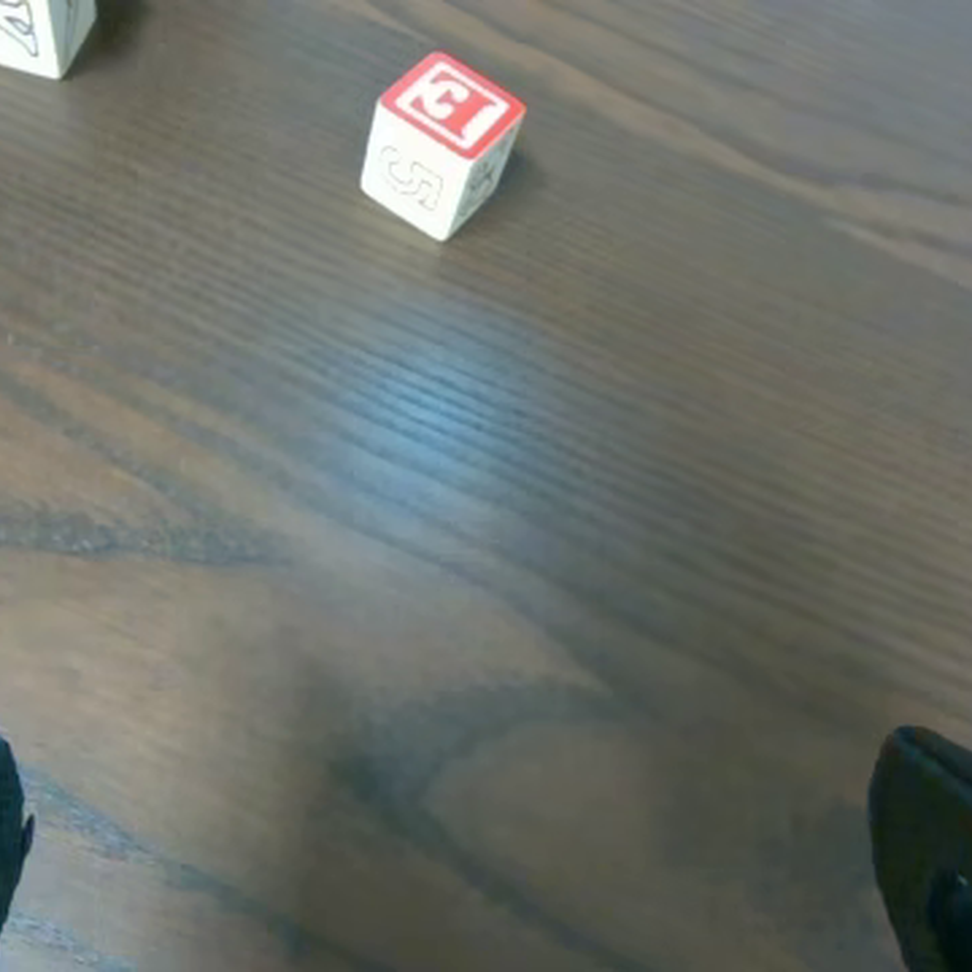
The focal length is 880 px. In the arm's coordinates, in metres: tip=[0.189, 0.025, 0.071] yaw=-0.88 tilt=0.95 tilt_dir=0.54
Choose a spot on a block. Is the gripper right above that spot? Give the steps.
Block: at (449, 117)
Going straight down, the gripper lands at: (337, 872)
Offset right in the image ~ 0.014 m
Offset up in the image ~ 0.172 m
Image right, in the arm's axes = (cos(yaw), sin(yaw)) = (cos(-0.88), sin(-0.88)) = (0.637, -0.771)
Image up, in the arm's axes = (-sin(yaw), cos(yaw)) = (0.771, 0.637)
Move = offset right * image right + offset up * image up = 0.014 * (0.637, -0.771) + 0.172 * (0.771, 0.637) = (0.142, 0.099) m
Goal = tip + move = (0.189, 0.025) + (0.142, 0.099) = (0.331, 0.124) m
Distance to move = sqrt(0.142**2 + 0.099**2) = 0.173 m
Lined up (within 0.02 m)? 0.173 >= 0.02, so no
